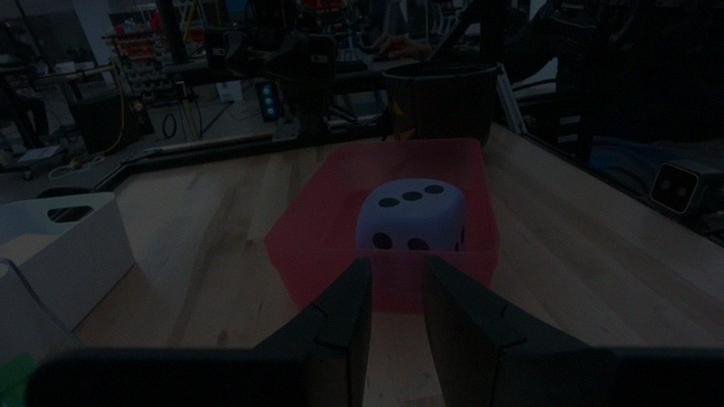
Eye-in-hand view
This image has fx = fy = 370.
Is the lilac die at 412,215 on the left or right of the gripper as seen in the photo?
Right
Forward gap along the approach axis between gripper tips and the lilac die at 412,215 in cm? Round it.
16 cm
